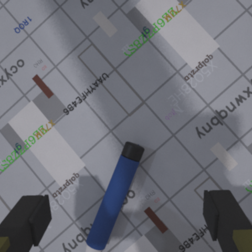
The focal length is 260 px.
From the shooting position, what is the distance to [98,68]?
0.739ft

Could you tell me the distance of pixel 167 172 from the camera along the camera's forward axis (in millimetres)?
213

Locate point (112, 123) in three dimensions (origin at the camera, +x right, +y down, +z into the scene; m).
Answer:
(-0.011, -0.002, 0.222)

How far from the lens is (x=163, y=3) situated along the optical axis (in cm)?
21.7

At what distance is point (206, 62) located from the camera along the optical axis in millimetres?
210

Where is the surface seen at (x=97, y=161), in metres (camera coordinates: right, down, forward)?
(-0.025, 0.030, 0.223)

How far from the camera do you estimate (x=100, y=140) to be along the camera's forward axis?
0.733 feet

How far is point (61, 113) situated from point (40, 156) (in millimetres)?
42

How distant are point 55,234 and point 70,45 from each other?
164 mm

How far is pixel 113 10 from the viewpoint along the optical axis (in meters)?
0.224

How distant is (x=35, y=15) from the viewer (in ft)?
0.776

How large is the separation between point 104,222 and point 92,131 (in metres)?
0.074

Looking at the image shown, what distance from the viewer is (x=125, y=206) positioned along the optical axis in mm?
218

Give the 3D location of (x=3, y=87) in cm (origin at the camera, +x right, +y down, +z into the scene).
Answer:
(-10.8, -3.4, 23.9)

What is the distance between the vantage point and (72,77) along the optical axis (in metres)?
0.229
